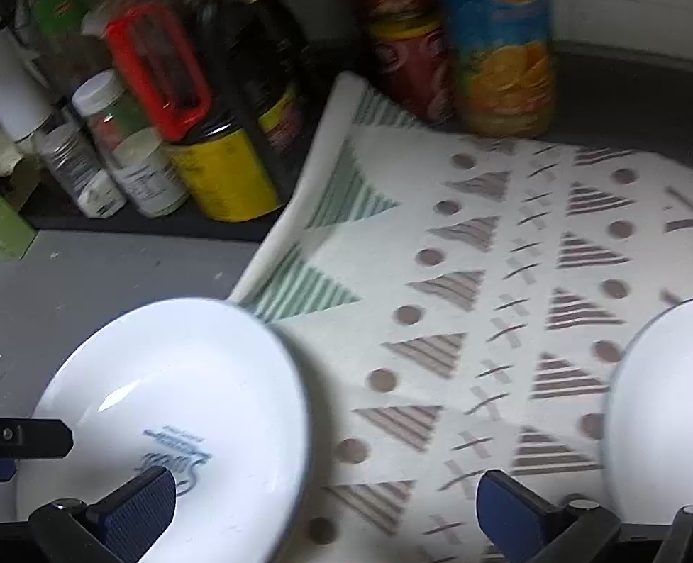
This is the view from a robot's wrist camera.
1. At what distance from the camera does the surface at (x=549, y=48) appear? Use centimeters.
Approximately 33.9 centimeters.
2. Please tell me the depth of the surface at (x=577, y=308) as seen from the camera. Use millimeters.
297 millimeters, roughly.
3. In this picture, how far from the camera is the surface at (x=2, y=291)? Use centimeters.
Depth: 47.8 centimeters.
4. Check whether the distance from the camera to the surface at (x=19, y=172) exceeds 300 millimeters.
Yes
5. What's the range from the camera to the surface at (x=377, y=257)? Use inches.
Looks like 14.2 inches.
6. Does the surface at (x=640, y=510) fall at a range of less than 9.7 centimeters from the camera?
No
